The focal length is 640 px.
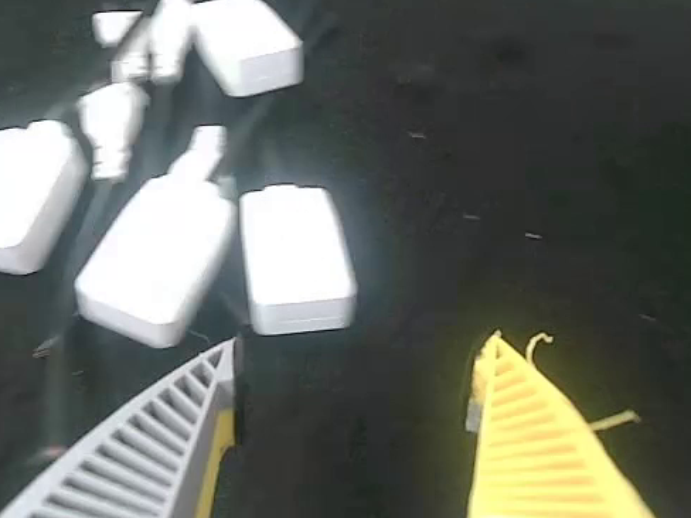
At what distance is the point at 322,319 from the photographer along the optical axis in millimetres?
198

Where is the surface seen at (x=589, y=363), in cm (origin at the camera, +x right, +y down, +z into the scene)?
(7.8, 3.3, 21.4)

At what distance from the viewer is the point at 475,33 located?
1.025 feet

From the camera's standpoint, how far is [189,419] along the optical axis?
10.7 cm

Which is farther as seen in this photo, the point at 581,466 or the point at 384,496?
the point at 384,496

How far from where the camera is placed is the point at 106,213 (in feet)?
0.743

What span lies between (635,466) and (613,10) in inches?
9.26

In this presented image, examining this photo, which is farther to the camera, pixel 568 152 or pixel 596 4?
pixel 596 4

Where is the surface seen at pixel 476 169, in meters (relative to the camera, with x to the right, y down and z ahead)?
(0.052, -0.036, 0.260)

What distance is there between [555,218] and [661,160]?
0.060 m

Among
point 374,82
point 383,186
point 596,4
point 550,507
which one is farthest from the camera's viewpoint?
point 596,4

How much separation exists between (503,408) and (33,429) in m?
0.141

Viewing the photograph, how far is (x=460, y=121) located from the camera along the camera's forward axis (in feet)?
0.905

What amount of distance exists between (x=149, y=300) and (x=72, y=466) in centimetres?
9.4

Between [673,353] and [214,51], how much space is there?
20.4cm

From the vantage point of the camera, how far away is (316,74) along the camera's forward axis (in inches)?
11.25

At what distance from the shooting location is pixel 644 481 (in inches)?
7.63

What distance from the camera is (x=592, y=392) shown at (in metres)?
0.208

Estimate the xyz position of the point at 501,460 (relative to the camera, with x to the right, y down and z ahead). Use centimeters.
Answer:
(2.3, 2.9, 9.7)

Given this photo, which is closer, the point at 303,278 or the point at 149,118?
the point at 303,278

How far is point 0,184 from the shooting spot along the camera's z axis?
20.7 centimetres

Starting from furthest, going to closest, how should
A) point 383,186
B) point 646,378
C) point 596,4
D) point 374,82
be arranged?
point 596,4
point 374,82
point 383,186
point 646,378

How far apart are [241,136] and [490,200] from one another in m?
0.099
